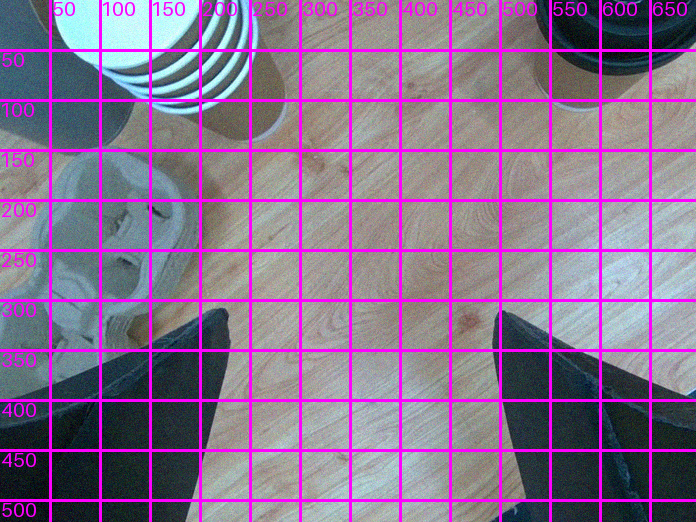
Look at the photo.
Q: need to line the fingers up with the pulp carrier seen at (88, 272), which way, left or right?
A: Left
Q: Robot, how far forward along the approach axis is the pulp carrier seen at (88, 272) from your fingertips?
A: About 121 millimeters
